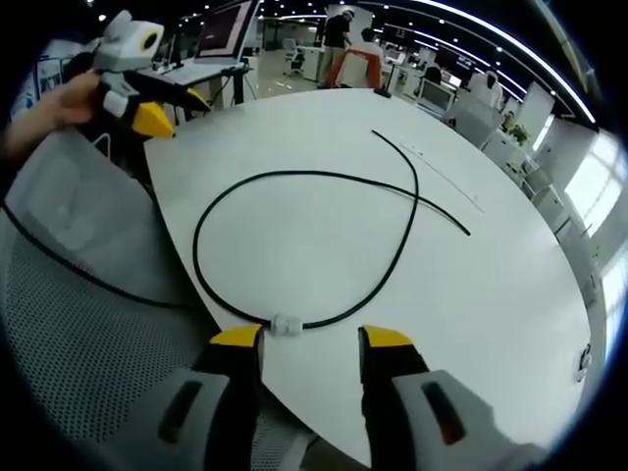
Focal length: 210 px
Is the spot at (261,254) nearer than 600 mm to the camera or not?
=> Yes.
Can you tell me which is farther away, the spot at (331,227) or the spot at (429,141)?
=> The more distant is the spot at (429,141).
Tell me the distance from the camera to the spot at (279,368). Answer in mm.
=> About 181 mm.
Looking at this photo, is the spot at (447,323) or the spot at (426,227) farther from where the picture was taken?
=> the spot at (426,227)
